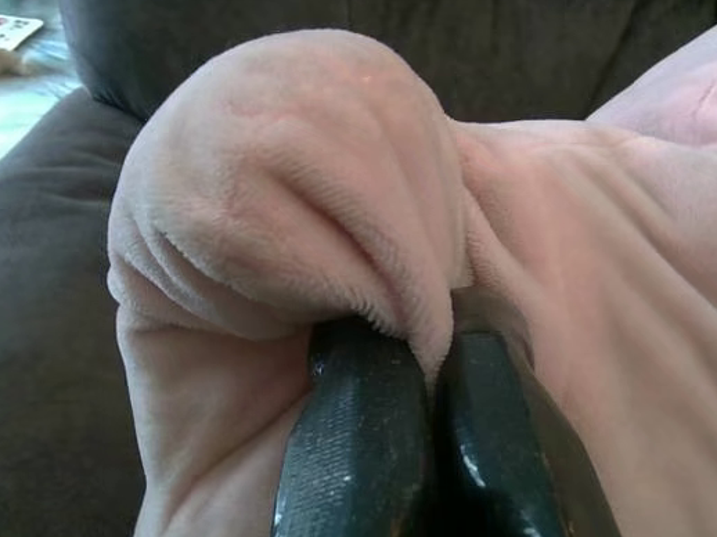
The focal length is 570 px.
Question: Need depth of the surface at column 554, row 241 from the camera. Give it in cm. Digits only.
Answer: 11.6

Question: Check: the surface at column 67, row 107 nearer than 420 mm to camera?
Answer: Nope

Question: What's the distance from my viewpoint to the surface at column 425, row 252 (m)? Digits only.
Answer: 0.073

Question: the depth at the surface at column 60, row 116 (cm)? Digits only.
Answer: 59.5

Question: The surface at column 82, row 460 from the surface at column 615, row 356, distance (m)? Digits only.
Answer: 0.320

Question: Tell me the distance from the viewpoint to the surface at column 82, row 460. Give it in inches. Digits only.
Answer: 13.0

